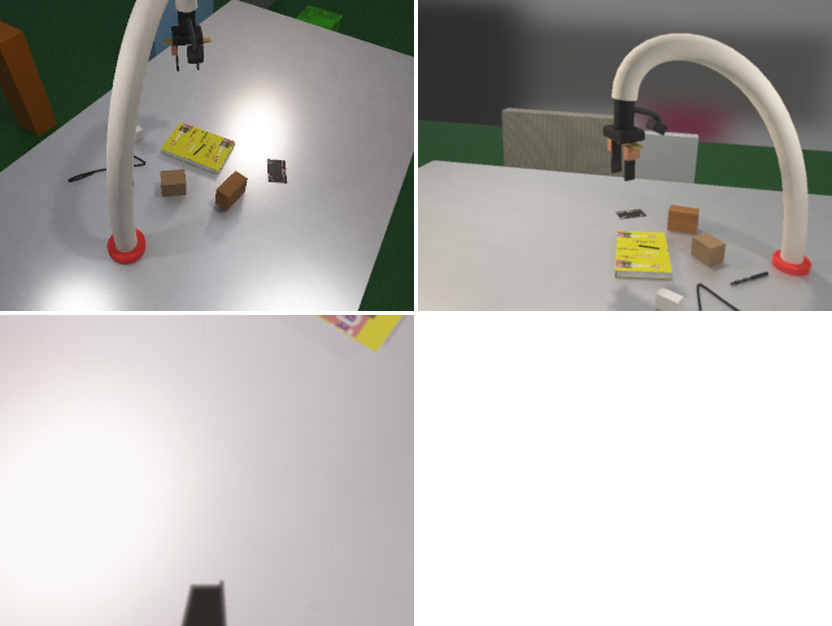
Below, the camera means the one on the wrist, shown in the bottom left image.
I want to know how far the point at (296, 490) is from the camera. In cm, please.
Around 37.1 centimeters.
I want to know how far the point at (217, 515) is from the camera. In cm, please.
Around 38.7 centimeters.
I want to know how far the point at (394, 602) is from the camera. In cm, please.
Around 40.1 centimeters.
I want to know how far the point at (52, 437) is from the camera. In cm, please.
Around 37.7 centimeters.
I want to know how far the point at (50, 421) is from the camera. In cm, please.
Around 37.2 centimeters.
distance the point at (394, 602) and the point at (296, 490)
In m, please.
I'd say 0.102 meters.
